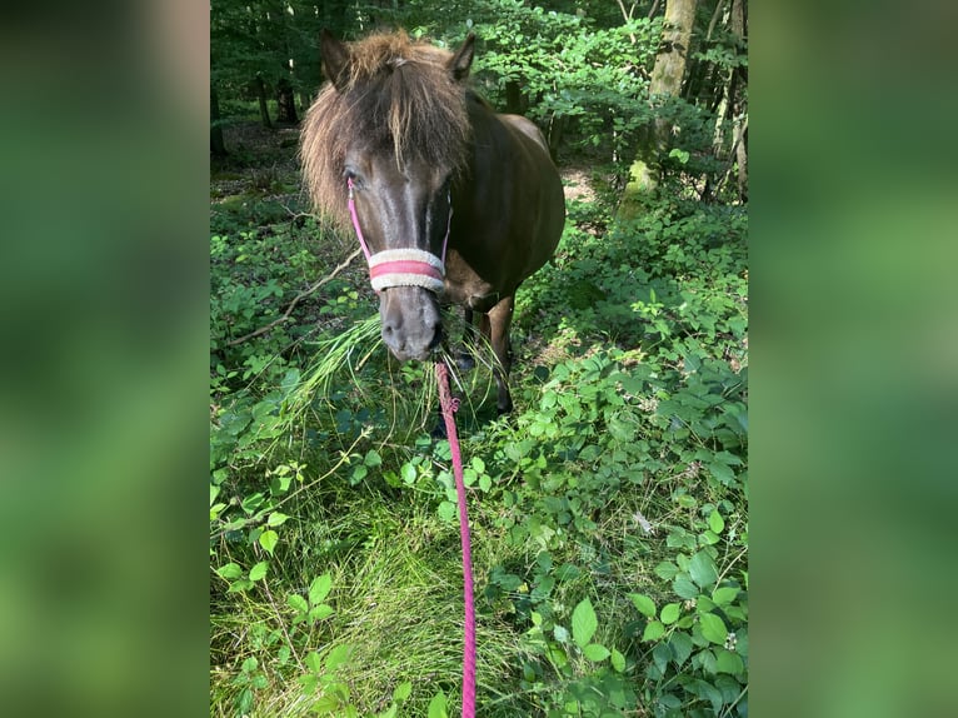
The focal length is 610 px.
The z-distance from the camera to the dark brown horse is 42 inches.
